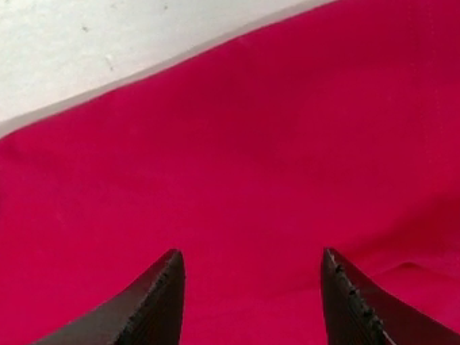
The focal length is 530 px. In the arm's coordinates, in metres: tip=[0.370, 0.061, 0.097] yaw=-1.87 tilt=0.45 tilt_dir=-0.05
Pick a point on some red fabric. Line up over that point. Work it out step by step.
Red fabric: at (348, 127)
Going straight down, the gripper lands at: (279, 140)
Gap right in the picture ≈ 0.028 m
Gap up in the picture ≈ 0.007 m
Picture right, in the arm's axes = (cos(yaw), sin(yaw)) = (cos(-1.87), sin(-1.87)) = (-0.295, -0.956)
Picture up, in the arm's axes = (-sin(yaw), cos(yaw)) = (0.956, -0.295)
Move = gap right * picture right + gap up * picture up = 0.028 * (-0.295, -0.956) + 0.007 * (0.956, -0.295) = (-0.002, -0.029) m
New position = tip + move = (0.370, 0.061) + (-0.002, -0.029) = (0.368, 0.032) m
Distance to move = sqrt((-0.002)^2 + (-0.029)^2) = 0.029 m
Lined up to begin with (within 0.02 m)? 0.029 >= 0.02, so no
